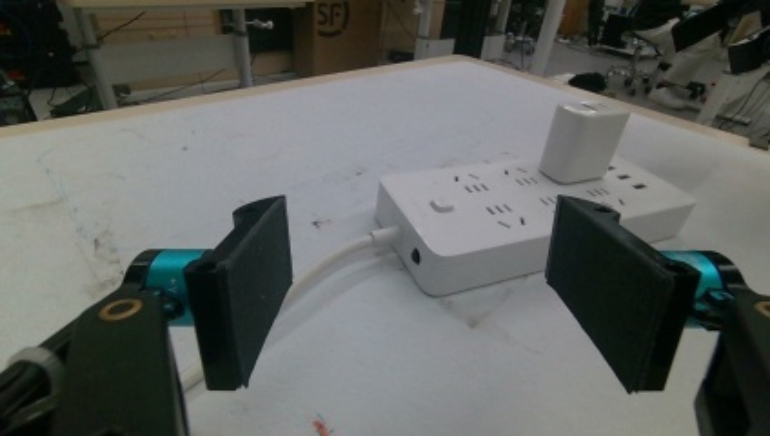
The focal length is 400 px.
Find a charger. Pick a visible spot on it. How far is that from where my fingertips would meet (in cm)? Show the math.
Where the fingertips would meet: pixel (418, 244), depth ~ 11.4 cm
Charger: pixel (582, 140), depth ~ 25.9 cm
Forward = object depth - fingertip depth = 25.9 - 11.4 = 14.5 cm
Right of the fingertips ~ 12.0 cm
Down from the fingertips ~ -5.8 cm
Straight-line distance = sqrt(forward**2 + right**2 + down**2) = sqrt(14.5**2 + 12.0**2 + (-5.8)**2) = 19.7 cm
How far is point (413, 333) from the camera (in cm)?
19.6
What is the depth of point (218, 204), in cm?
26.9
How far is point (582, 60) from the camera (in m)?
3.40
